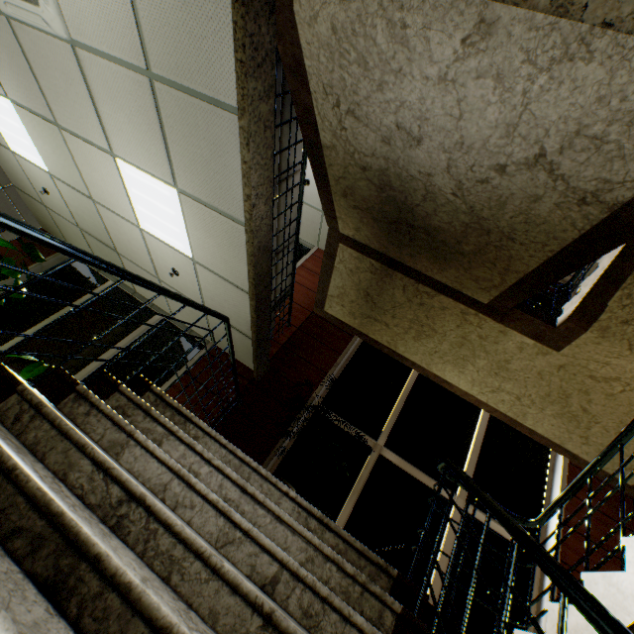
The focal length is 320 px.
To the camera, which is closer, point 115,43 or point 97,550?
point 97,550

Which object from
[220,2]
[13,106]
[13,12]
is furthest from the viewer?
[13,106]

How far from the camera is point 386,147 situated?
101 inches

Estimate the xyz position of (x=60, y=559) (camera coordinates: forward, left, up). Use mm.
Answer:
(1057, 854, -807)

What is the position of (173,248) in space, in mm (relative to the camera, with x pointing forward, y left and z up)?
(4262, 1924, 926)

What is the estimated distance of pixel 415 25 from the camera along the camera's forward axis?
1678mm

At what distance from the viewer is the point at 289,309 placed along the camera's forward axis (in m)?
5.74

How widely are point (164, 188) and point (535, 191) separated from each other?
347 cm

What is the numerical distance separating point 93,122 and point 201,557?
4223 mm

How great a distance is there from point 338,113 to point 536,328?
353 centimetres

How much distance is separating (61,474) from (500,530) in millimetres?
5485

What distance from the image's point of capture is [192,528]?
162 cm

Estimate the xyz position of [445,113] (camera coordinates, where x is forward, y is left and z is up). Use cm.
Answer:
(200, -81, 129)

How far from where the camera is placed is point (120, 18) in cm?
240

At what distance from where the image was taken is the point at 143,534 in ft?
4.44

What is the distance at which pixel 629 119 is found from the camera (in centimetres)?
150

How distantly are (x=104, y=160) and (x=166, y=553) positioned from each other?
4241mm

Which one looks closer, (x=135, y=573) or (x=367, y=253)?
(x=135, y=573)

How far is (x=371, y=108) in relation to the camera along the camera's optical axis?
229cm

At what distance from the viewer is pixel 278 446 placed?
474cm

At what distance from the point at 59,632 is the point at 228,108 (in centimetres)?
289

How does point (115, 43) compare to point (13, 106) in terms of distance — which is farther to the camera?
point (13, 106)

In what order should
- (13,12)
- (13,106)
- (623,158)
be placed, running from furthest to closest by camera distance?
(13,106) > (13,12) > (623,158)
